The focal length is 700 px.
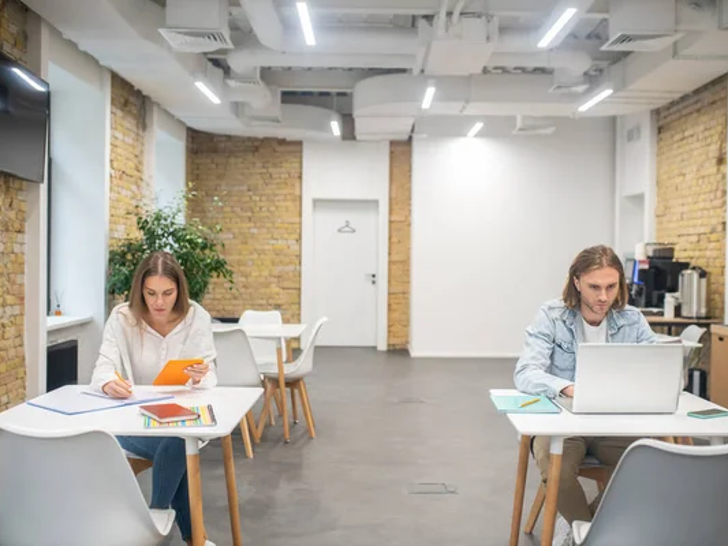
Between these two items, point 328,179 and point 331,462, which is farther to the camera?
point 328,179

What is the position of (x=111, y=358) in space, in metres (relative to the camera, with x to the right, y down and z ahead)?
(-1.11, 0.38, 3.13)

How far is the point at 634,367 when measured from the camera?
2505 mm

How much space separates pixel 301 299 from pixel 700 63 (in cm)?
601

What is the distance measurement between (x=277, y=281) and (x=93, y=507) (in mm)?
8136

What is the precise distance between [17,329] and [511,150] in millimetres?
6639

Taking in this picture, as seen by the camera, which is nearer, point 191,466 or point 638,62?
point 191,466

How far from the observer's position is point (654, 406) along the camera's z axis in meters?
2.62

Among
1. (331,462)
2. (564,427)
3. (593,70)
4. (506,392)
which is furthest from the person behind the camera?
(593,70)

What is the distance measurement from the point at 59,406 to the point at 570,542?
6.94 feet

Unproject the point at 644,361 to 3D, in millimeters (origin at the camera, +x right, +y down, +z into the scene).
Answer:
(999, 314, 2484)

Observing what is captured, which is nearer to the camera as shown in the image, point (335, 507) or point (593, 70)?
point (335, 507)

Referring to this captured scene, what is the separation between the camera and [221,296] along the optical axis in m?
10.1

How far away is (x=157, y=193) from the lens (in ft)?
28.6

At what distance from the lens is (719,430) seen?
245 centimetres

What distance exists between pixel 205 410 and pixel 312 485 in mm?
1705

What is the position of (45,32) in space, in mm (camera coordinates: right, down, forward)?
(-2320, -1759, 5196)

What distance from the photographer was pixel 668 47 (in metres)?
5.90

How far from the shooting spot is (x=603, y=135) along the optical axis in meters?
9.46

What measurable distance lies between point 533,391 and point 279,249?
753 cm

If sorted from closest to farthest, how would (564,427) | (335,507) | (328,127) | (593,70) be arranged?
(564,427)
(335,507)
(593,70)
(328,127)

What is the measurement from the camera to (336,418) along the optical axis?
232 inches

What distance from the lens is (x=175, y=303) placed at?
326 centimetres
